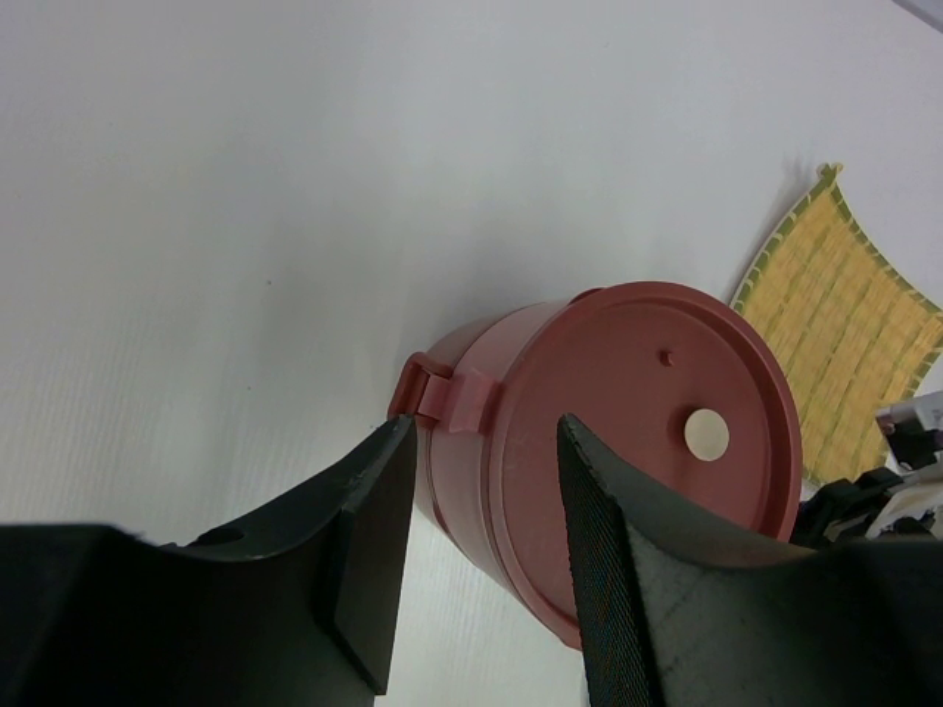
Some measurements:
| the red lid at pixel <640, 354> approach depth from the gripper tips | 0.066 m |
